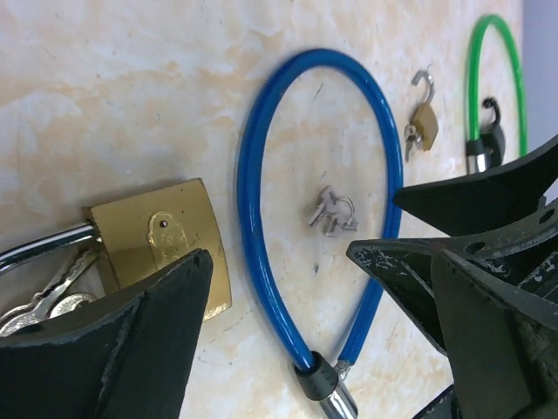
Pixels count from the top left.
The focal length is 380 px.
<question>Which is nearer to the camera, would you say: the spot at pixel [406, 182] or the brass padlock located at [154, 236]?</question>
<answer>the brass padlock located at [154, 236]</answer>
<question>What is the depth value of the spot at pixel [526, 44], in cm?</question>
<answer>72.2 centimeters</answer>
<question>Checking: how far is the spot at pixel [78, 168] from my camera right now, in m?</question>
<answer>0.158 meters</answer>
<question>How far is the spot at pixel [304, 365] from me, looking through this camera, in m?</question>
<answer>0.229 meters</answer>
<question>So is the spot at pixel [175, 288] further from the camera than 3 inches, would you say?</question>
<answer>yes</answer>
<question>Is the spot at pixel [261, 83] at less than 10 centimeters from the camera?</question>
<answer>no</answer>
